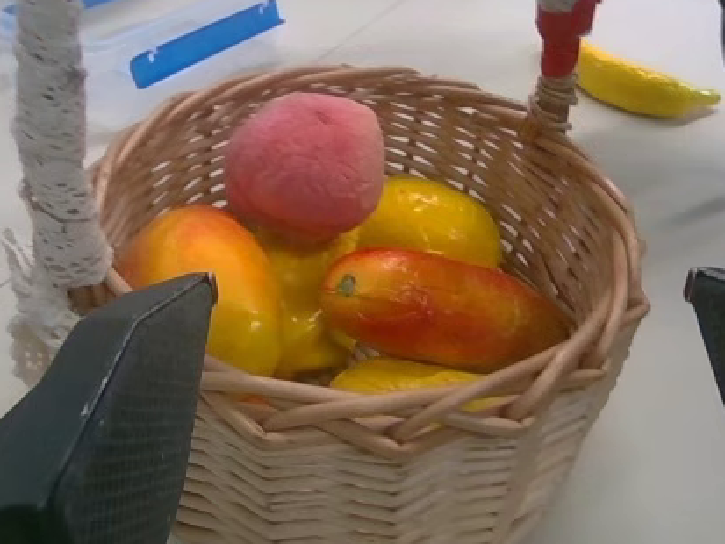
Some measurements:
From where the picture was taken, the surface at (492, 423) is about 16.8 centimetres away.
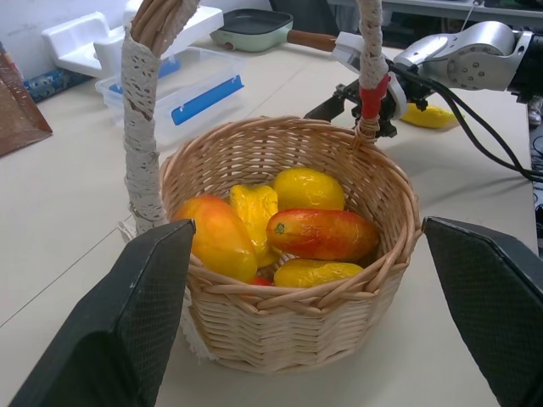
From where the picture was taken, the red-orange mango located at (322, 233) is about 25.2 centimetres away.
